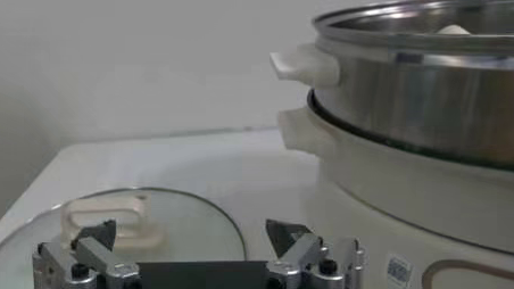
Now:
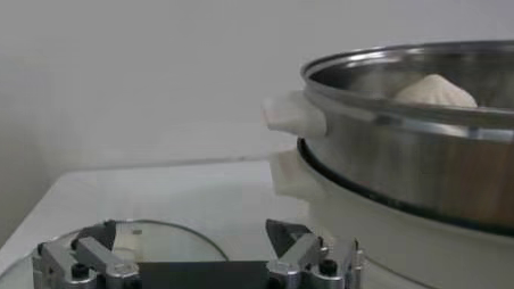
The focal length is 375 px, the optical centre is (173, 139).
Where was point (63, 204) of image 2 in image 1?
[66, 173]
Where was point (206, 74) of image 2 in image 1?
[211, 41]
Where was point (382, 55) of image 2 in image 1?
[398, 9]
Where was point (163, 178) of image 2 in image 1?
[167, 148]
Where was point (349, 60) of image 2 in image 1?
[363, 15]
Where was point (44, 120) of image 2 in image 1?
[46, 90]
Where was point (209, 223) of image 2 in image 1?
[215, 190]
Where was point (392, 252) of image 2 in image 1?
[409, 201]
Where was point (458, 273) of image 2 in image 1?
[480, 219]
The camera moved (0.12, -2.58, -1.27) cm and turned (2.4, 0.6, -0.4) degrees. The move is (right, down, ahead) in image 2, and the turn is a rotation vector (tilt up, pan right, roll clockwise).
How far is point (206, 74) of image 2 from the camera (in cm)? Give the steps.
Match in image 1: (211, 41)
Lens distortion: small
Without the rotation = (211, 41) rotated by (-2.4, -0.6, 0.4) degrees = (207, 58)
Shift in y = 58 - 74 = -16 px
Pixels from centre = 58 - 139 = -81 px
Depth = (focal length * move down - pixels from centre * move ahead) / shift = (375 * (-2.58) - (-81) * (-1.27)) / (-16) = (-967.5 - 102.87) / (-16) = -1070.37 / (-16) = 66.9 cm
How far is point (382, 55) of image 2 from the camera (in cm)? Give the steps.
Match in image 1: (398, 9)
Lens distortion: small
Without the rotation = (398, 9) rotated by (-2.4, -0.6, 0.4) degrees = (391, 29)
Shift in y = 29 - 55 = -26 px
Pixels from centre = 29 - 139 = -110 px
Depth = (focal length * move down - pixels from centre * move ahead) / shift = (375 * (-2.58) - (-110) * (-1.27)) / (-26) = (-967.5 - 139.7) / (-26) = -1107.2 / (-26) = 42.6 cm
